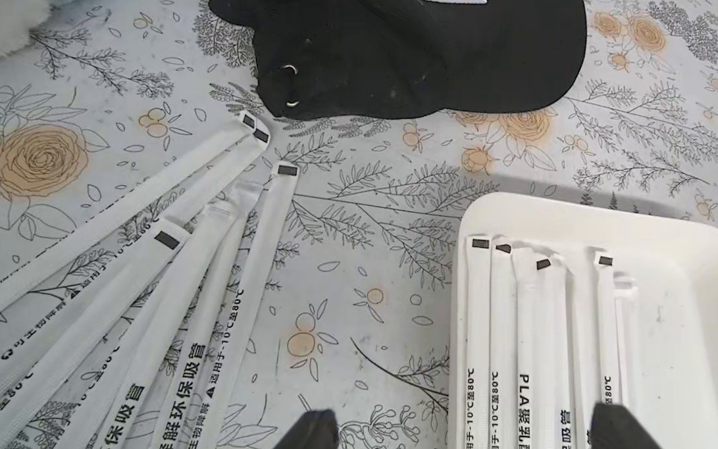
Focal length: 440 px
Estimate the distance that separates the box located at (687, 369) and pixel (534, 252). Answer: Straight-line distance, the box located at (687, 369) to pixel (534, 252): 0.117 meters.
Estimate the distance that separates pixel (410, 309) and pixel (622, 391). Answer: Straight-line distance, pixel (410, 309) to pixel (622, 391): 0.127 meters.
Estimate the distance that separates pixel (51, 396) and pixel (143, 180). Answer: Straight-line distance, pixel (51, 396) to pixel (143, 180): 0.095 meters.
